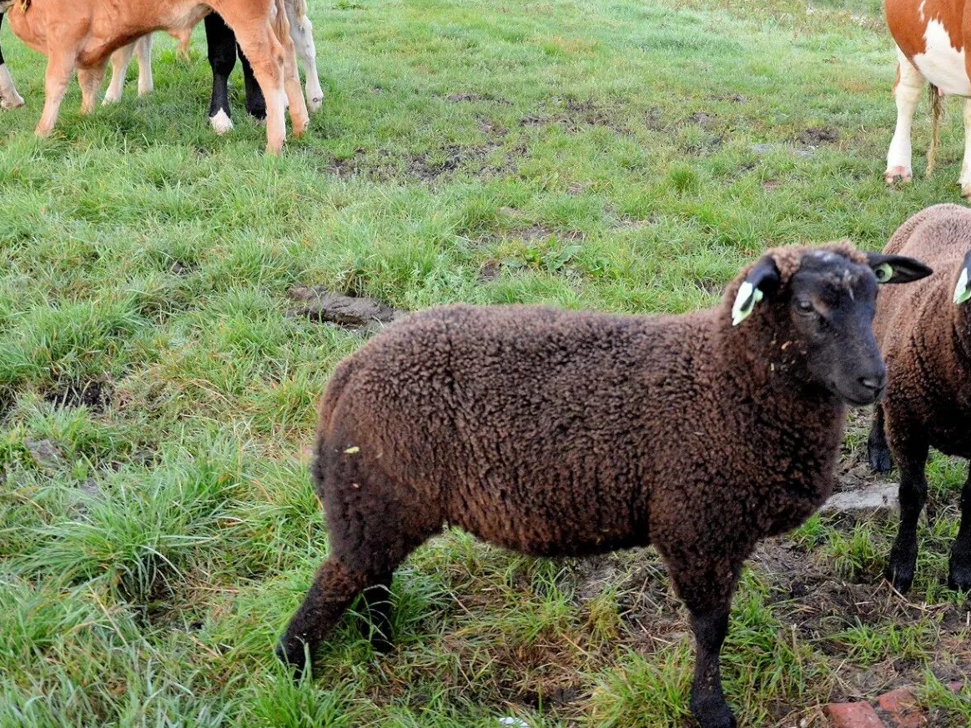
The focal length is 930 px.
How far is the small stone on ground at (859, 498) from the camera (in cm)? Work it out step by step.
Opposite edges: (821, 506), (898, 497)
Actual size ≈ 35.8 cm
Size in pixels = √((898 - 821)² + (506 - 497)²) = 78 px
Distance from the camera = focal length × actual size / size in pixels = 930 × 35.8 / 78 = 426.8 cm
